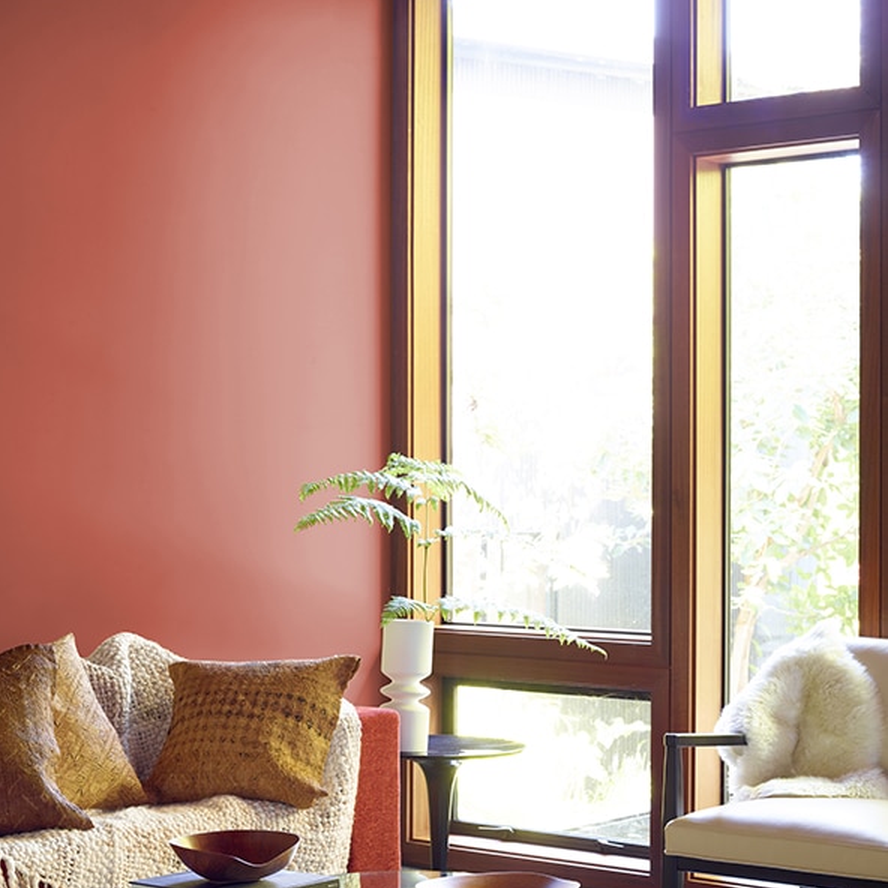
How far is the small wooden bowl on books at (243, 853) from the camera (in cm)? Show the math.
Opposite edges: (170, 843), (299, 843)
Physical span ≈ 21.4 cm
Span in the image = 299 - 170 = 129 px
Focal length ≈ 1670 px
Distance = focal length · physical span / span in the image = 1670 · 21.4 / 129 = 277.0 cm
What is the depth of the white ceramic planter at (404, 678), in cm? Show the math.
Opposite edges: (409, 618), (403, 753)
Physical span ≈ 39.1 cm
Span in the image = √((409 - 403)² + (753 - 618)²) = 135 px
Distance = focal length · physical span / span in the image = 1670 · 39.1 / 135 = 483.7 cm
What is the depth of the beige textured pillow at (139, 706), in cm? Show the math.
Opposite edges: (94, 650), (152, 769)
Physical span ≈ 34.3 cm
Span in the image = √((152 - 94)² + (769 - 650)²) = 132 px
Distance = focal length · physical span / span in the image = 1670 · 34.3 / 132 = 433.9 cm
